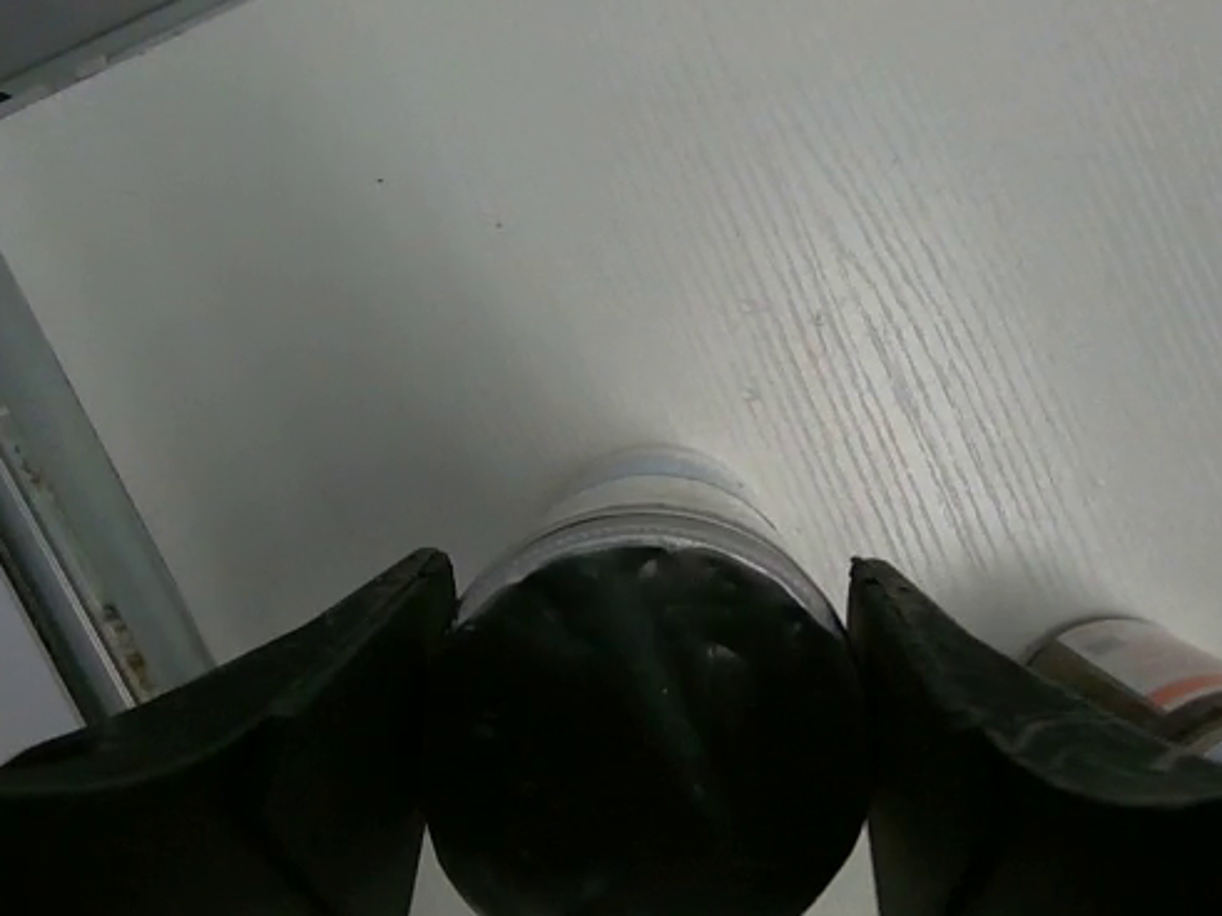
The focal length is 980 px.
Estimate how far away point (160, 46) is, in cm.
25.0
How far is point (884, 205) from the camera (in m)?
0.26
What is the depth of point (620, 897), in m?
0.12
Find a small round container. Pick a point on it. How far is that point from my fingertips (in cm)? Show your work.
Where the fingertips would meet: at (653, 577), depth ≈ 14.9 cm
Small round container: at (645, 795), depth ≈ 11.5 cm
Ahead = object depth - fingertip depth = 11.5 - 14.9 = -3.4 cm
Right of the fingertips ≈ 0.0 cm
Down from the fingertips ≈ 2.2 cm
Distance = √(ahead² + right² + down²) = √((-3.4)² + 0.0² + 2.2²) = 4.0 cm
